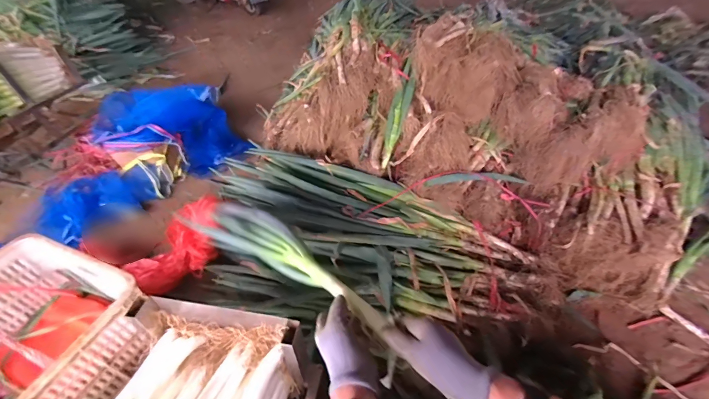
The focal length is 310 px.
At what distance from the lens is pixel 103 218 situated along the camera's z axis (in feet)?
3.476

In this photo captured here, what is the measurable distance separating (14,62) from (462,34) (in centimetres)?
174.3

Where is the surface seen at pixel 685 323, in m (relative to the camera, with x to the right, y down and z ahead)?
(0.863, 0.323, 0.818)

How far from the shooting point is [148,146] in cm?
109.8

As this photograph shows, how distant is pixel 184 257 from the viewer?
923 millimetres

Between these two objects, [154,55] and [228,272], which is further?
[154,55]

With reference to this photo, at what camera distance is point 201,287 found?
0.892 m

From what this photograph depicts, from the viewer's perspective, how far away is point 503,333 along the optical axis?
0.800 m

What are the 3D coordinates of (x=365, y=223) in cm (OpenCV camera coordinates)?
(3.2, 6.7, 88.2)

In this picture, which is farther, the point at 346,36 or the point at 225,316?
the point at 346,36

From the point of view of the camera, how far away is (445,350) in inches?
14.31

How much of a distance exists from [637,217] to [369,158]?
2.453ft

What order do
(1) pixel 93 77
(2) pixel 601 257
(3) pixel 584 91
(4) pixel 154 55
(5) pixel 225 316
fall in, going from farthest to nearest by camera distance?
(4) pixel 154 55
(1) pixel 93 77
(3) pixel 584 91
(2) pixel 601 257
(5) pixel 225 316

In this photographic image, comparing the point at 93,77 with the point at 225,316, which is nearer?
the point at 225,316

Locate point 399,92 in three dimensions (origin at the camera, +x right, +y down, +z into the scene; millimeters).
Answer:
(138, -327, 958)

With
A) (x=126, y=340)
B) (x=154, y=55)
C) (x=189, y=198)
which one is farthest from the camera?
(x=154, y=55)

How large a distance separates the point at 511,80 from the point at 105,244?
1376mm

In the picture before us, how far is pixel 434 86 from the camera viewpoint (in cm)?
99.6

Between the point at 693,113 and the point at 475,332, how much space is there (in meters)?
1.031

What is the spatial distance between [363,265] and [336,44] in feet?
2.512

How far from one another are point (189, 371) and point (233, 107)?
147.4 centimetres

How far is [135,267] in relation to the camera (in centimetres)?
91.4

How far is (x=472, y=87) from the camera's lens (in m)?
0.995
